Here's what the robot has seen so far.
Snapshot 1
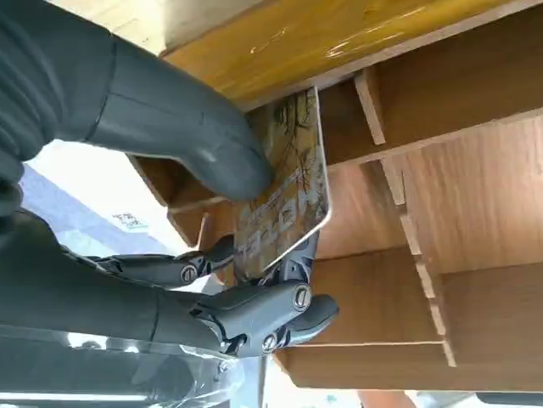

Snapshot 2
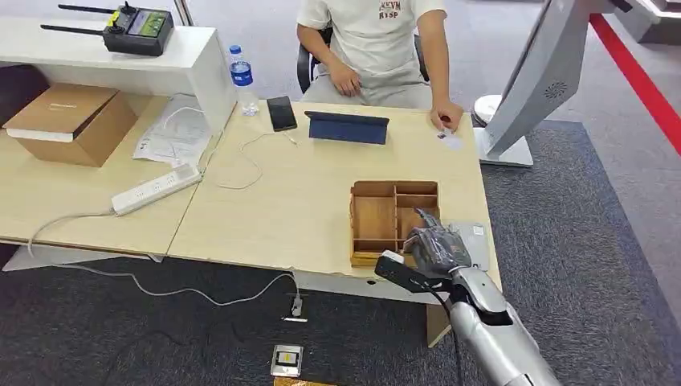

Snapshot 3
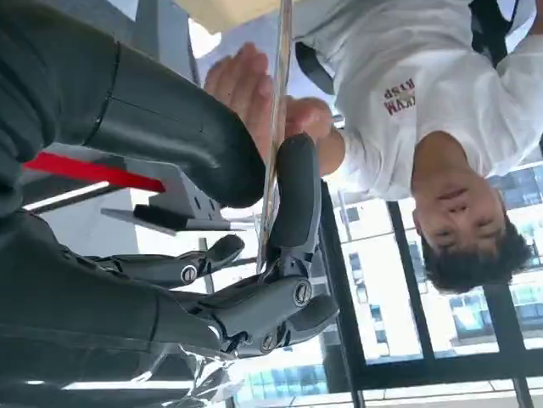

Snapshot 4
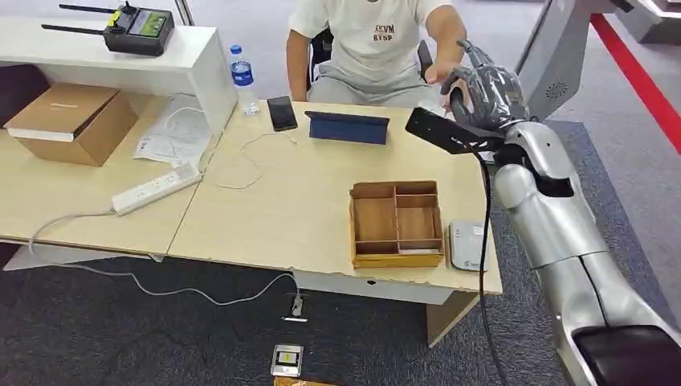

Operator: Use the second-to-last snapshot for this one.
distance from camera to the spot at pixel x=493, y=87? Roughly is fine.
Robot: It's about 69 centimetres away.
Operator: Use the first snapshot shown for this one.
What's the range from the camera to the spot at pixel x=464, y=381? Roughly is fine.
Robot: The depth is 19 centimetres.
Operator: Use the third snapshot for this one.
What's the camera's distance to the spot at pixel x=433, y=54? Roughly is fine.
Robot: Somewhere near 71 centimetres.
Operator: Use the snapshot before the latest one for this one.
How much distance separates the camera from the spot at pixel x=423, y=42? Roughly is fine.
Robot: 72 centimetres, roughly.
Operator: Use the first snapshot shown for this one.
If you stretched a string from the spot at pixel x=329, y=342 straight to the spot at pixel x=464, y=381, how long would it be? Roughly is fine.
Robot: Close to 7 centimetres.
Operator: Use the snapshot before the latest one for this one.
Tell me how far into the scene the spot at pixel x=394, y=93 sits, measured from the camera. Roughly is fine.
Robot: Roughly 74 centimetres.
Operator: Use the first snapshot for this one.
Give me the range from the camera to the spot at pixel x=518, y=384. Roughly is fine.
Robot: Roughly 18 centimetres from the viewpoint.
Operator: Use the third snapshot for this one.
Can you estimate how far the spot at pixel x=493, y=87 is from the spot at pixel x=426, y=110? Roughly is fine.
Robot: Just about 13 centimetres.
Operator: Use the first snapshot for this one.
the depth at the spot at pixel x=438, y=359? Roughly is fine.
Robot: It's 20 centimetres away.
